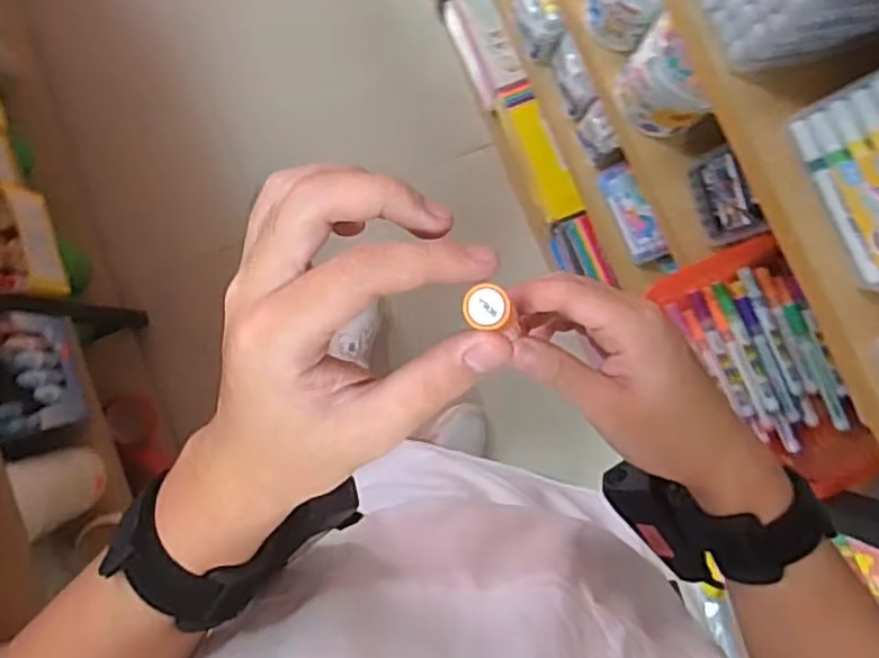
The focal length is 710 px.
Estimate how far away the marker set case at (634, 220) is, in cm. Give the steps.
Opposite edges: (610, 166), (655, 265)
True size ≈ 15.2 cm
Apparent size = √((655 − 610)² + (265 − 166)²) = 109 px
Distance from the camera = focal length × true size ÷ apparent size = 710 × 15.2 ÷ 109 = 99.0 cm
